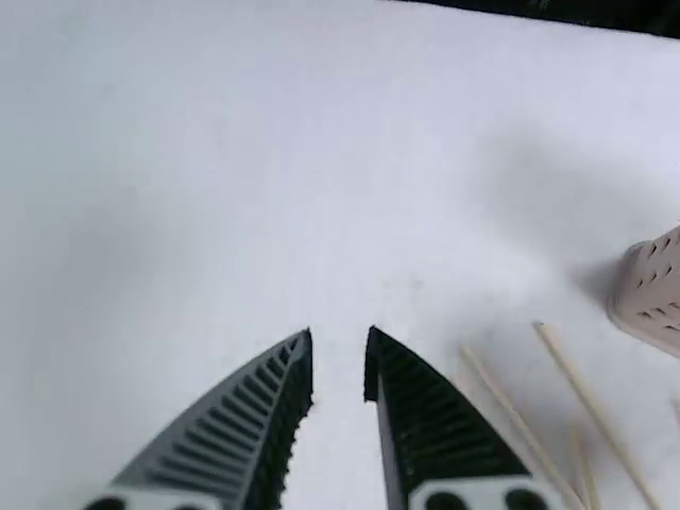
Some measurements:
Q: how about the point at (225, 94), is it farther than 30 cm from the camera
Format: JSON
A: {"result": true}
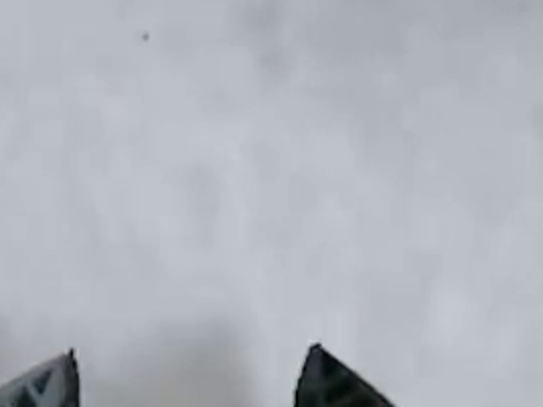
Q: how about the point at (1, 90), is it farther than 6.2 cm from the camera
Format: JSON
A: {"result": true}
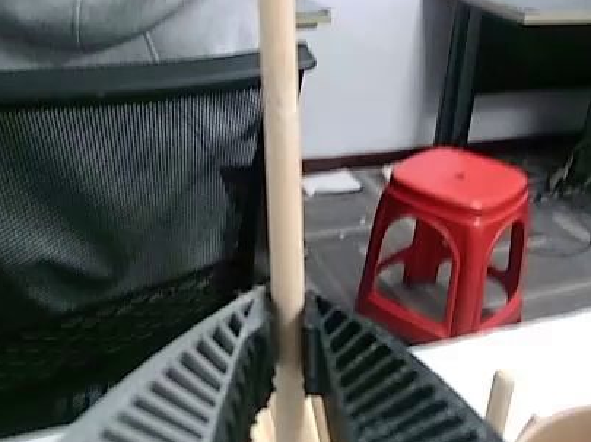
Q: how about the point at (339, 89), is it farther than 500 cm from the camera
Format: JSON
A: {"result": false}
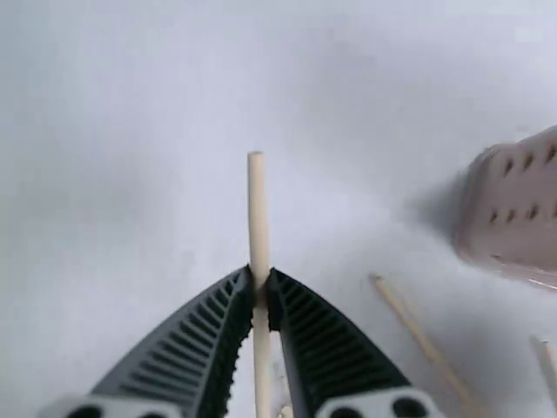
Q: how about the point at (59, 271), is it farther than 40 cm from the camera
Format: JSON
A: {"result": false}
